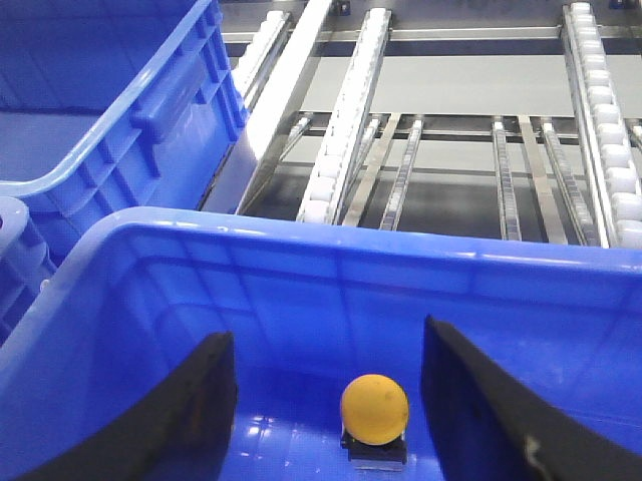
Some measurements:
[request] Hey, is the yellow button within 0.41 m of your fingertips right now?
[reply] Yes
